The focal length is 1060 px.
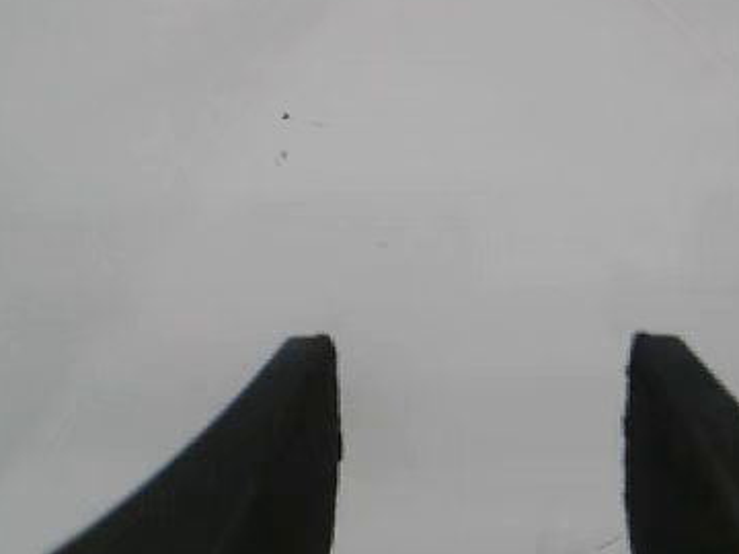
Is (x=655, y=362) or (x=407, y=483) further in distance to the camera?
(x=407, y=483)

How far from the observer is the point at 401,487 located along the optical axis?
34.9 cm

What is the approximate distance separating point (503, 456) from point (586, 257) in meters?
0.08

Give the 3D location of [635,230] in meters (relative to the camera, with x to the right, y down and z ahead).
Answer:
(0.098, -0.017, 0.384)

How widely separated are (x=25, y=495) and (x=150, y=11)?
8.53 inches

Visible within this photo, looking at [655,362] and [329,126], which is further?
[329,126]

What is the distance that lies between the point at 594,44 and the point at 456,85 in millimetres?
61

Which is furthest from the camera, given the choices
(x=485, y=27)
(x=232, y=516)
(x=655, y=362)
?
(x=485, y=27)

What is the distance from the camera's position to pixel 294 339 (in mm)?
374

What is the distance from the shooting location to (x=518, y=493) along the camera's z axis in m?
0.34

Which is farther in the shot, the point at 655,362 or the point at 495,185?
the point at 495,185

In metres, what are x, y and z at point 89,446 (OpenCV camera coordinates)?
(-0.092, 0.055, 0.374)

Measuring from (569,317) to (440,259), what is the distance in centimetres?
5.2

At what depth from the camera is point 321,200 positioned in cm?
41.1

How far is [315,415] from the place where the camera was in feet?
0.36

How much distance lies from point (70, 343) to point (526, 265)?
0.16 meters

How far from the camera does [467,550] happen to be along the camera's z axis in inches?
13.26

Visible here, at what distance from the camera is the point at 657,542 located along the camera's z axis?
107 millimetres

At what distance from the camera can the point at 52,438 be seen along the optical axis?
378 millimetres

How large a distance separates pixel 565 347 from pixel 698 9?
0.565 feet

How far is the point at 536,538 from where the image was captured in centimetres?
33.5

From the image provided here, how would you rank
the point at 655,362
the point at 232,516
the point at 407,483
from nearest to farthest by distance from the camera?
1. the point at 232,516
2. the point at 655,362
3. the point at 407,483

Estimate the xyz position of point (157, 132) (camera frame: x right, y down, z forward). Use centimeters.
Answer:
(-8.6, -5.9, 43.9)
